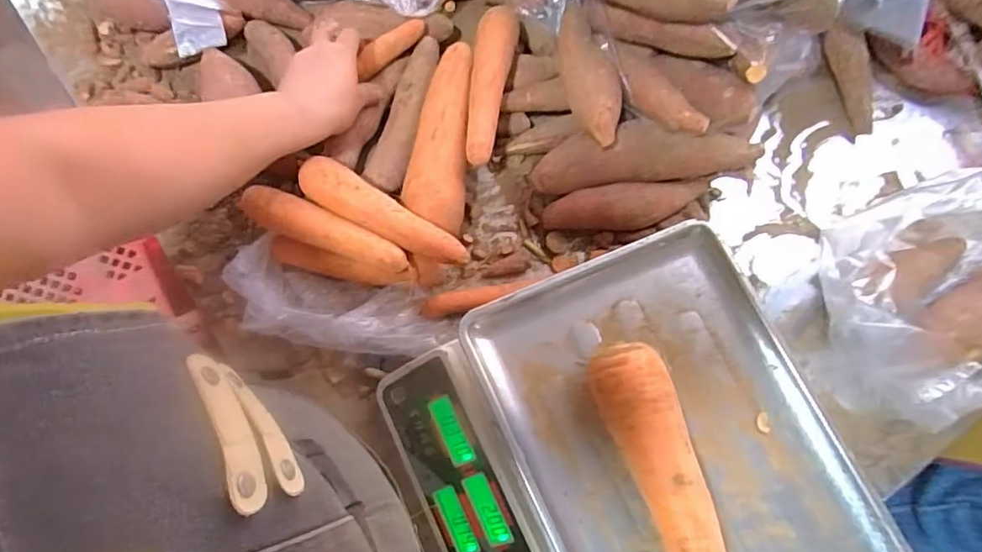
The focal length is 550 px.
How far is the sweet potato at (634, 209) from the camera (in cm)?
56.8
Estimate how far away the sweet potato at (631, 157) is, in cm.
56.8
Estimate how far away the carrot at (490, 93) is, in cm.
55.7
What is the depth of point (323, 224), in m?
0.517
